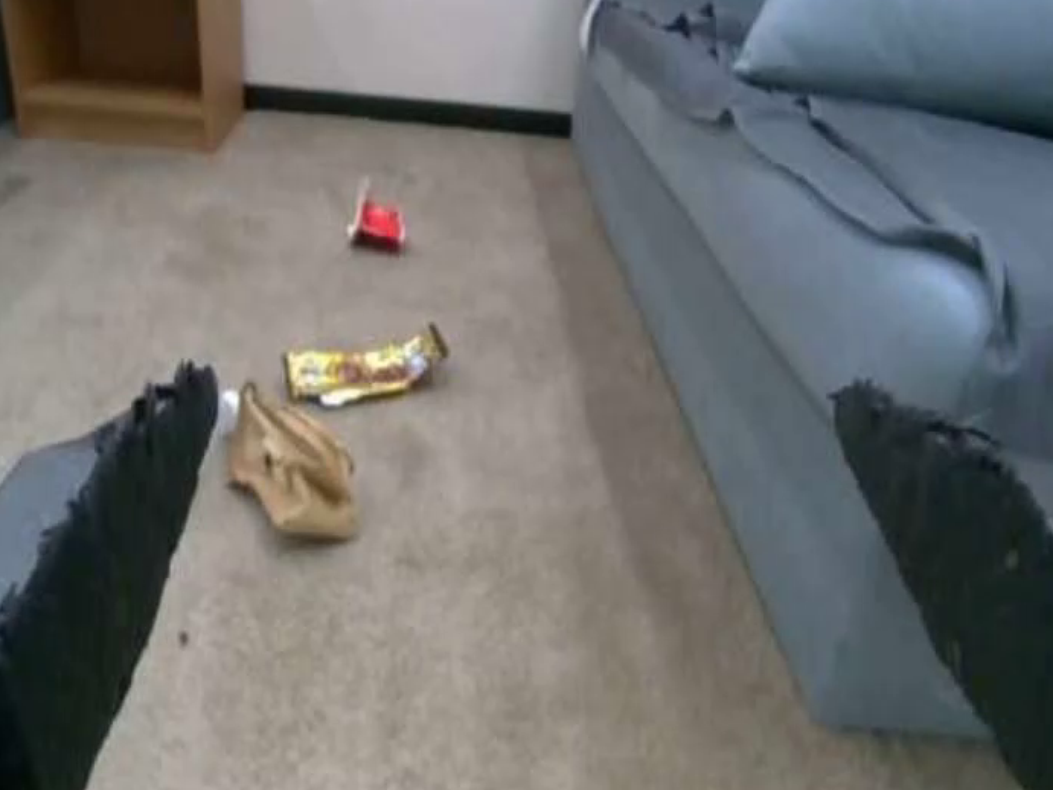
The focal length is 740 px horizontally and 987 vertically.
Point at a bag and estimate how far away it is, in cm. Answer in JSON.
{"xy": [285, 458], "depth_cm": 71.6}
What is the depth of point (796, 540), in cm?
62.7
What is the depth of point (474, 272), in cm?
122.9
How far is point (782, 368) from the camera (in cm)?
65.4
